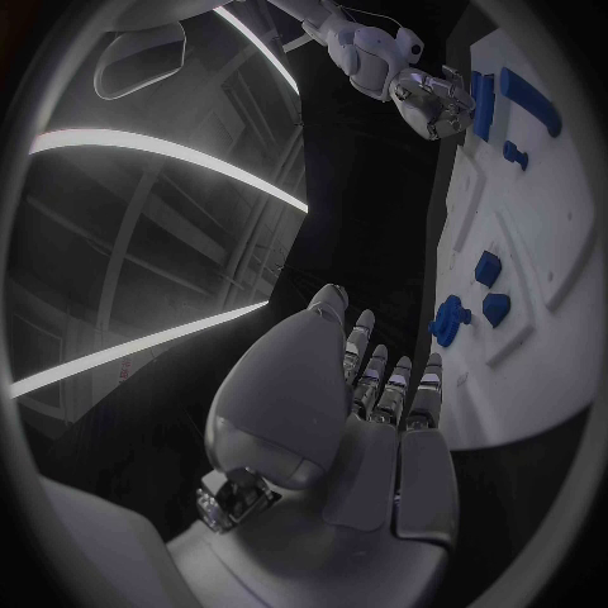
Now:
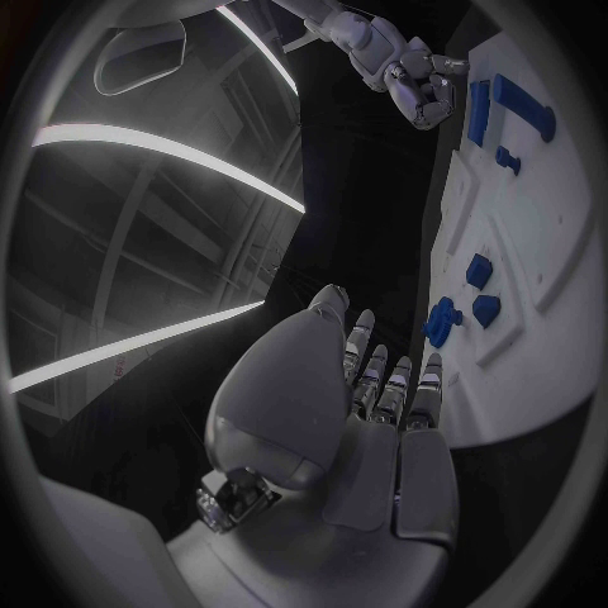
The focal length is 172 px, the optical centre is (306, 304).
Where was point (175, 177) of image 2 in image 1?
[177, 180]
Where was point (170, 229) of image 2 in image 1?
[173, 231]
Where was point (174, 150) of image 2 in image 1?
[176, 152]
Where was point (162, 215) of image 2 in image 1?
[165, 218]
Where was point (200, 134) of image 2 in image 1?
[202, 136]
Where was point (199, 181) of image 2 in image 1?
[202, 183]
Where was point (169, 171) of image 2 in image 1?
[171, 173]
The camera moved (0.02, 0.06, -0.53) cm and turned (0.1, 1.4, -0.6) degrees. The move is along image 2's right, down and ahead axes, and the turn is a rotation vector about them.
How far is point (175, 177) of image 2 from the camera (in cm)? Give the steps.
In image 1: (177, 180)
Lens distortion: too large to triangulate
Depth ≈ 150.4 cm
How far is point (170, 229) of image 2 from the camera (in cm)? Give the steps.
In image 1: (173, 231)
Lens distortion: too large to triangulate
Depth ≈ 159.9 cm
